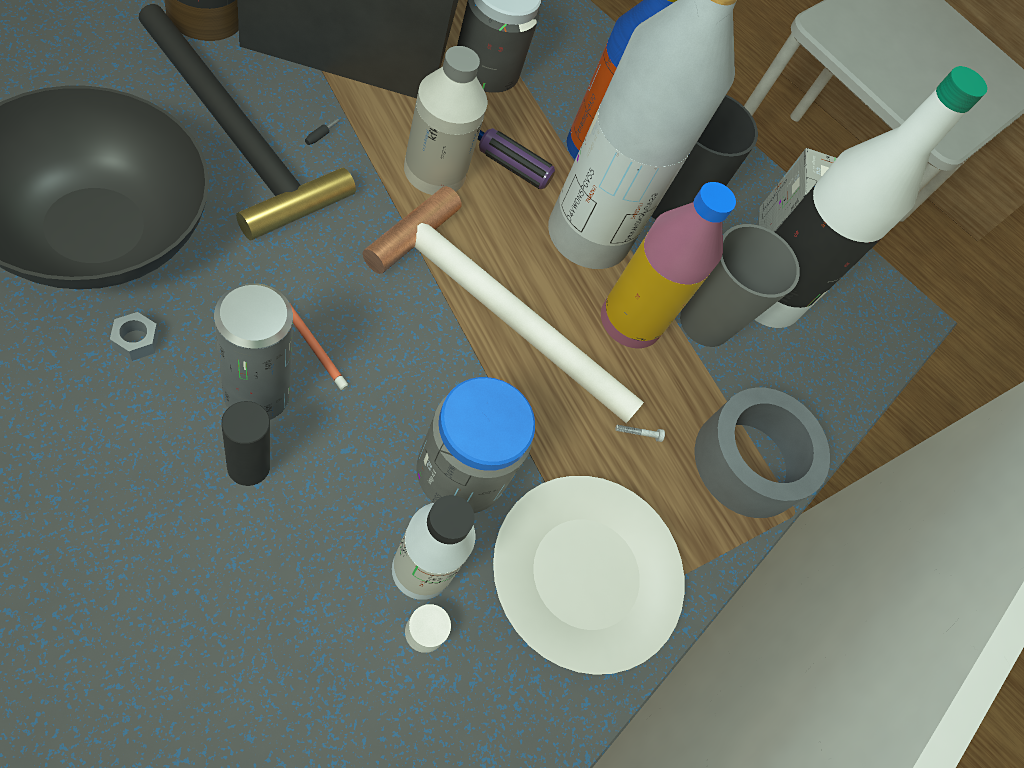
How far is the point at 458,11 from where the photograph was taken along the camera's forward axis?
981 mm

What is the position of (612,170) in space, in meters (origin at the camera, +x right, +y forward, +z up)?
(0.086, 0.745, 0.184)

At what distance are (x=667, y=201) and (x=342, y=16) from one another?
0.366 m

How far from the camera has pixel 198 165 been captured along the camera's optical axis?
0.738 m

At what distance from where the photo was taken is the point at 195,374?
715mm

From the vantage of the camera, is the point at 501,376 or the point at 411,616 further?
the point at 501,376

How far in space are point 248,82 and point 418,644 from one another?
0.575 m

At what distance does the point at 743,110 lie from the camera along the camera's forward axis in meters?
0.855

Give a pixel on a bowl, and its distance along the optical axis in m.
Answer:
[94, 186], 0.766 m

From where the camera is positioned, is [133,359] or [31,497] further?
[133,359]

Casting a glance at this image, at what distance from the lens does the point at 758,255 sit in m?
0.813

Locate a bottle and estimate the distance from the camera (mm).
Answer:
[866, 195], 718 mm

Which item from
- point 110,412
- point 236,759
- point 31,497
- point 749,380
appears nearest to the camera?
point 236,759

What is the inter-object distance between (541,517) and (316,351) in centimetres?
23.8

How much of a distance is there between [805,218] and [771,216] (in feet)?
0.463

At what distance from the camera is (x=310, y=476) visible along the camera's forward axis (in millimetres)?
700

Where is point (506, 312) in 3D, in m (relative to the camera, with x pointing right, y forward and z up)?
(-0.005, 0.790, 0.065)

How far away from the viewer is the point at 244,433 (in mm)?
611

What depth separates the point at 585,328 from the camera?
2.717 feet
